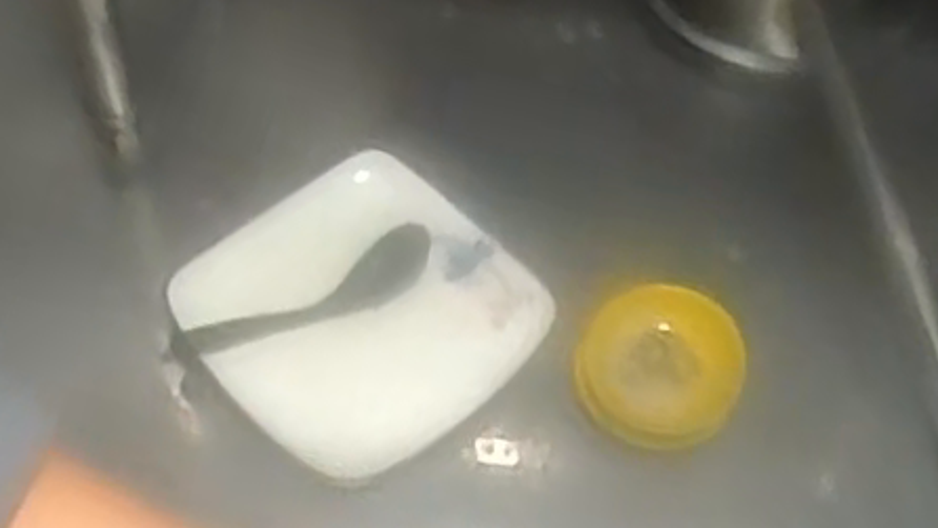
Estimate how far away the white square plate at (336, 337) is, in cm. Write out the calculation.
Edges: (257, 214), (467, 424)
True size: about 17.3 cm
Apparent size = sqrt((467 - 257)^2 + (424 - 214)^2) = 297 px
Focal length: about 1300 px
Depth = focal length * true size / apparent size = 1300 * 17.3 / 297 = 75.7 cm
